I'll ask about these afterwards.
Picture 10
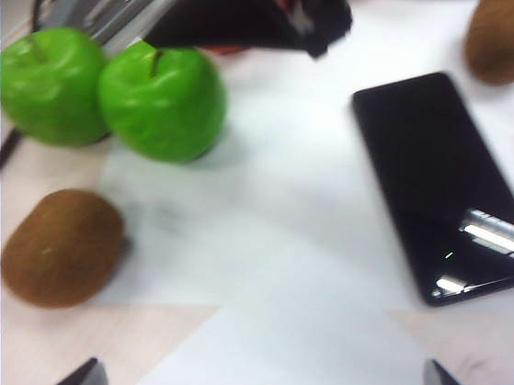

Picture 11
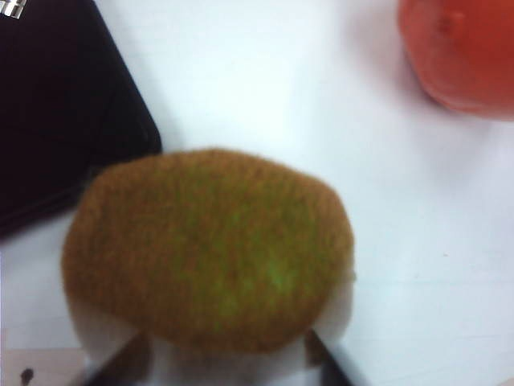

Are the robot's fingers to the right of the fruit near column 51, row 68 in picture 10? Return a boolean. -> True
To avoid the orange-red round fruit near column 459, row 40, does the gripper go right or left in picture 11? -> Left
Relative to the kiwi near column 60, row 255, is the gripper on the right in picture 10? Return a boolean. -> True
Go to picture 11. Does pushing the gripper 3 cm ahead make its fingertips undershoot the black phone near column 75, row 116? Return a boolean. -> True
